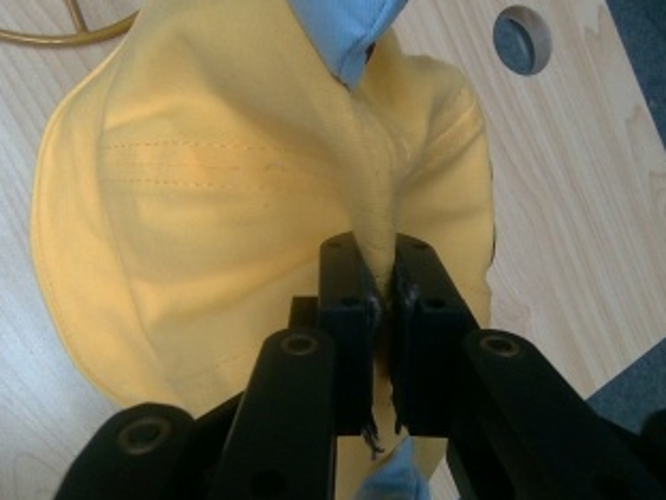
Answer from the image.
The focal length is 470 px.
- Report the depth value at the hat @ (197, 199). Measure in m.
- It's 0.133 m away.
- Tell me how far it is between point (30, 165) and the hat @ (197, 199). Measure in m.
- ~0.157 m
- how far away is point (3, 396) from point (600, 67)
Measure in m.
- Around 0.441 m.
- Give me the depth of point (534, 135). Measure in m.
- It's 0.331 m away.
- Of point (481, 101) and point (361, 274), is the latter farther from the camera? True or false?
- false
